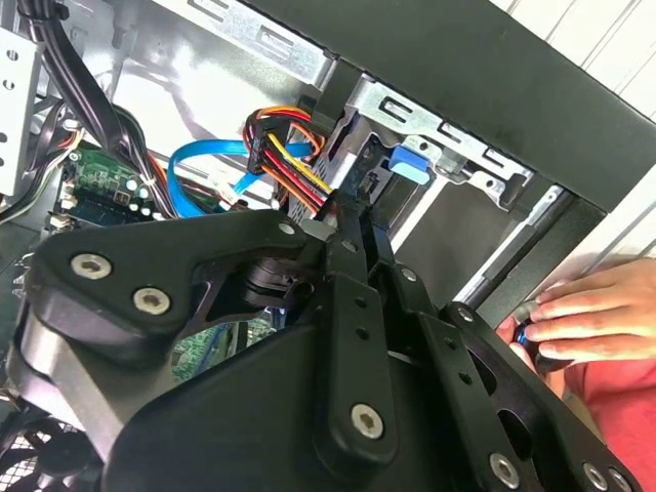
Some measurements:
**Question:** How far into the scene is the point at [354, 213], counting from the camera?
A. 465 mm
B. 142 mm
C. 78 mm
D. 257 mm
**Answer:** B.

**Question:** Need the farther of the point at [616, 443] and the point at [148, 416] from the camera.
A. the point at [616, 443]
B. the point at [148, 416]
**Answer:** A.

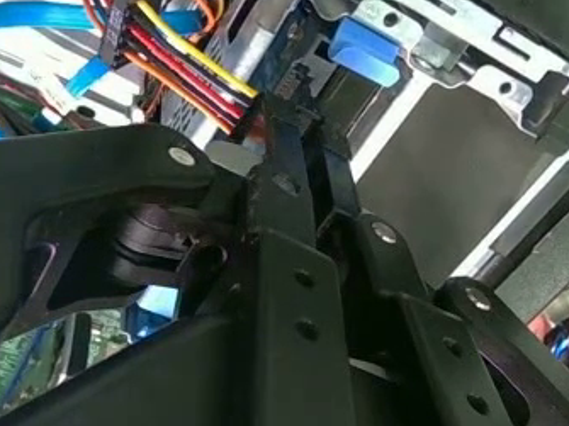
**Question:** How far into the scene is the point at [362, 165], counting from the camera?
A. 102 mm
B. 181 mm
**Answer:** B.

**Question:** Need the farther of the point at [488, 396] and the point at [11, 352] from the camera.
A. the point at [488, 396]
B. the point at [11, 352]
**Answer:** B.

